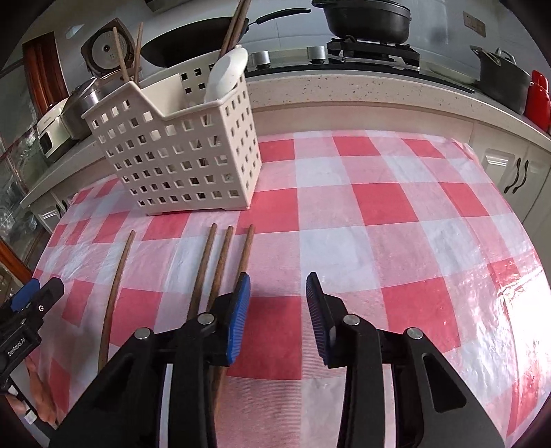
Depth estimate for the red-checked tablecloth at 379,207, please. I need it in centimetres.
It's about 18 cm away.
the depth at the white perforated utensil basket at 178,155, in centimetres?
Approximately 16 cm.
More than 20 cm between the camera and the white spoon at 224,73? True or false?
False.
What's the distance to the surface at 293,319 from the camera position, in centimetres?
13 cm from the camera.
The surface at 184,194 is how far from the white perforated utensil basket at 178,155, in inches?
About 2 in.
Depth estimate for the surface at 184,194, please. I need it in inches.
Looks like 8 in.
